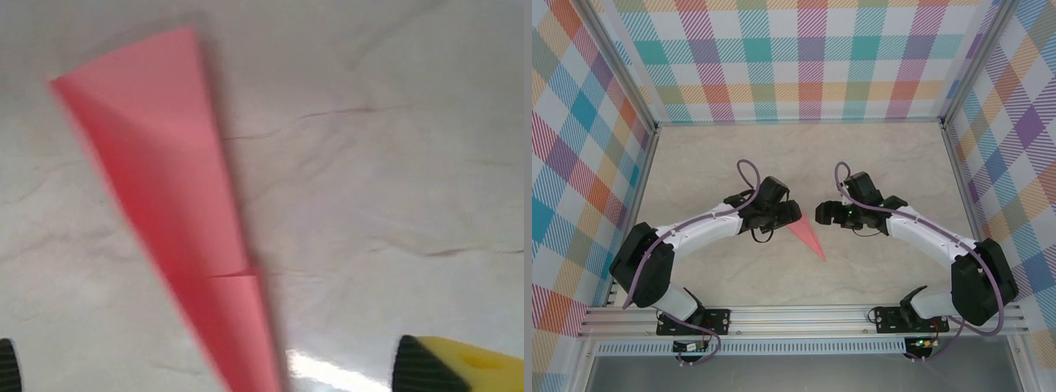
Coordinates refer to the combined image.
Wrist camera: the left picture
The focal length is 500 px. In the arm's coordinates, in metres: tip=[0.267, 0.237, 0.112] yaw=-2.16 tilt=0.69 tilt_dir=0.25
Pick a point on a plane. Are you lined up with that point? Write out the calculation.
Plane: at (179, 199)
Spot straight below the gripper: (353, 268)
Gap right in the picture ≈ -0.074 m
Gap up in the picture ≈ 0.023 m
Picture right, in the arm's axes = (cos(yaw), sin(yaw)) = (cos(-2.16), sin(-2.16)) = (-0.556, -0.831)
Picture up, in the arm's axes = (-sin(yaw), cos(yaw)) = (0.831, -0.556)
Move = gap right × picture right + gap up × picture up = -0.074 × (-0.556, -0.831) + 0.023 × (0.831, -0.556) = (0.060, 0.049) m
Goal = tip + move = (0.267, 0.237) + (0.060, 0.049) = (0.327, 0.286) m
Length of the move = √(0.060² + 0.049²) = 0.077 m
Lined up (within 0.02 m)? 0.077 ≥ 0.02, so no
